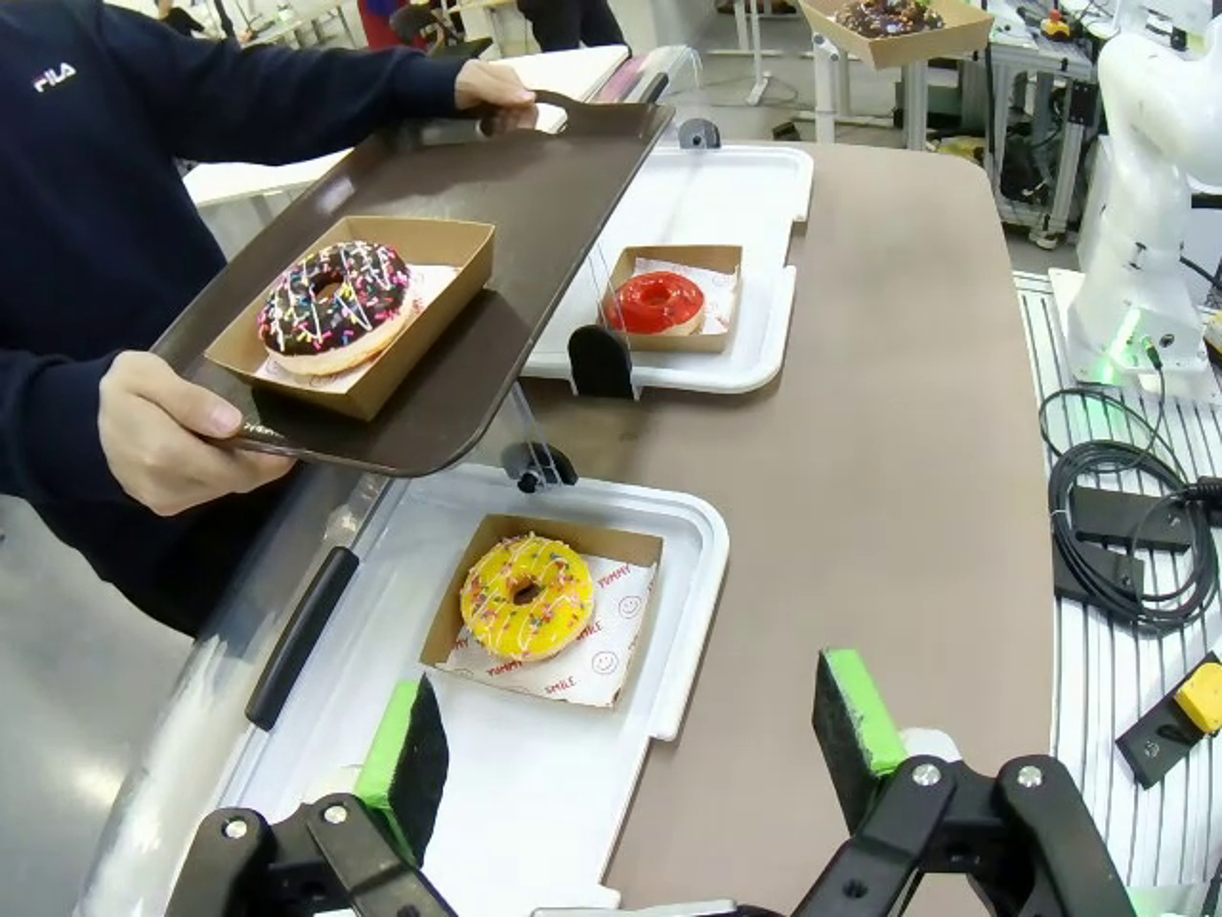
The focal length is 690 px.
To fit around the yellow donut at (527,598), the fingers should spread 4 inches.
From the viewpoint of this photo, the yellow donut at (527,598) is 19 inches away.
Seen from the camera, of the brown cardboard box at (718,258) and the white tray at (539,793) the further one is the brown cardboard box.
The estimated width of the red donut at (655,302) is 3 inches.
